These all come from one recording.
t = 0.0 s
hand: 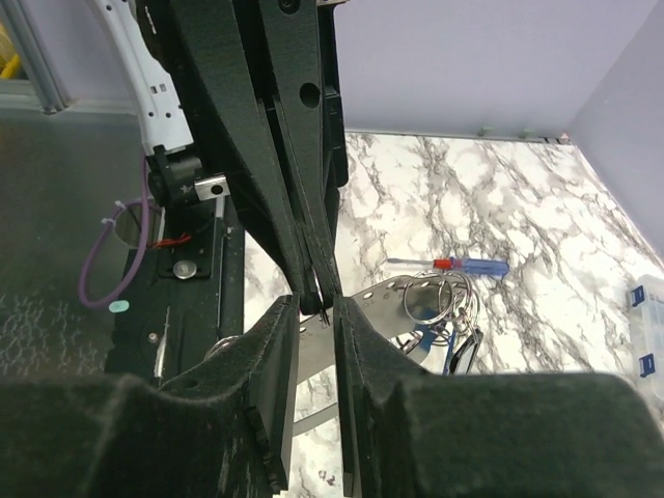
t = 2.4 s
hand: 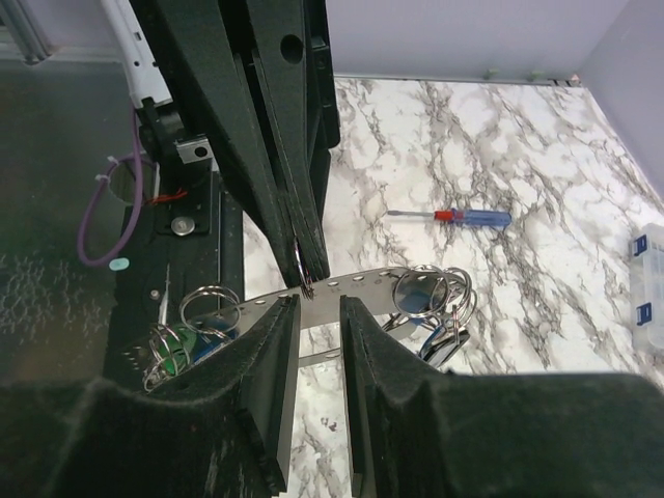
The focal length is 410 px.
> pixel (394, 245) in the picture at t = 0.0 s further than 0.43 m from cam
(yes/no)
yes
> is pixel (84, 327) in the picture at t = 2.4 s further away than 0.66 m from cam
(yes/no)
no
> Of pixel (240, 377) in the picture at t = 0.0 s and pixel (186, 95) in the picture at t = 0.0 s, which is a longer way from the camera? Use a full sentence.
Comparing how far pixel (240, 377) in the picture at t = 0.0 s and pixel (186, 95) in the picture at t = 0.0 s are from the camera, the farther is pixel (186, 95) in the picture at t = 0.0 s.
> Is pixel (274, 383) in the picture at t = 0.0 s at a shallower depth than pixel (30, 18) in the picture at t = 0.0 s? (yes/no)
yes
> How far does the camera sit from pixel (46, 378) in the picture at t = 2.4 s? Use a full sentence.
Seen from the camera, pixel (46, 378) in the picture at t = 2.4 s lies at a depth of 0.435 m.
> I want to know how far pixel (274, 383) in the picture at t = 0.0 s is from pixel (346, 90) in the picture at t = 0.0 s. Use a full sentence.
The distance separating pixel (274, 383) in the picture at t = 0.0 s and pixel (346, 90) in the picture at t = 0.0 s is roughly 0.762 m.
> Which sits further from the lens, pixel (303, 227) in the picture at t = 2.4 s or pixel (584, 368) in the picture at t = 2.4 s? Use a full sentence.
Of pixel (584, 368) in the picture at t = 2.4 s and pixel (303, 227) in the picture at t = 2.4 s, the one with the larger depth is pixel (584, 368) in the picture at t = 2.4 s.
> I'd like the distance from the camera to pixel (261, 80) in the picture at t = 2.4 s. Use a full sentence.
Pixel (261, 80) in the picture at t = 2.4 s is at a depth of 0.138 m.
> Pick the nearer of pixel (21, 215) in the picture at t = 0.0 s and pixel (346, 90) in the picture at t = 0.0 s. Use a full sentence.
Of pixel (21, 215) in the picture at t = 0.0 s and pixel (346, 90) in the picture at t = 0.0 s, the lower depth value goes to pixel (21, 215) in the picture at t = 0.0 s.
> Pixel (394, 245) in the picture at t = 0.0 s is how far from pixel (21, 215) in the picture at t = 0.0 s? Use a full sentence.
Measured in 3D, the distance from pixel (21, 215) in the picture at t = 0.0 s to pixel (394, 245) in the picture at t = 0.0 s is 0.541 m.
